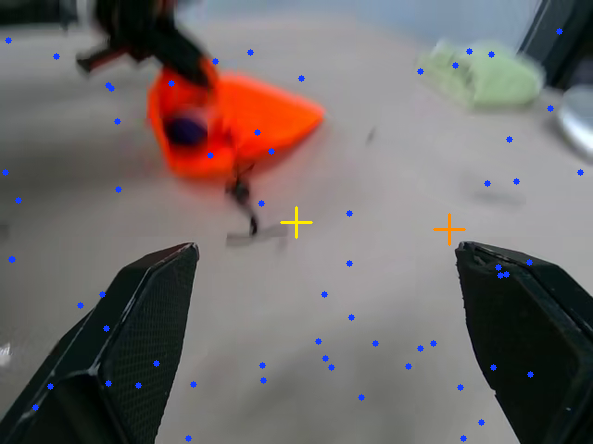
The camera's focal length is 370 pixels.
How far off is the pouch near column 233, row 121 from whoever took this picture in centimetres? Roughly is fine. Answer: 36
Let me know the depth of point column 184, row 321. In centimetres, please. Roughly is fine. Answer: 9
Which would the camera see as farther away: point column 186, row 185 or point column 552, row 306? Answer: point column 186, row 185
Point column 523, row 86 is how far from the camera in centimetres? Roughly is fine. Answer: 50
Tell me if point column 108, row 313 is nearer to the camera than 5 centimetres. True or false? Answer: False
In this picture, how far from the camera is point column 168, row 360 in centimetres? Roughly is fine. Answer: 8
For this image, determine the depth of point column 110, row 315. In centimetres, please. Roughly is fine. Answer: 6
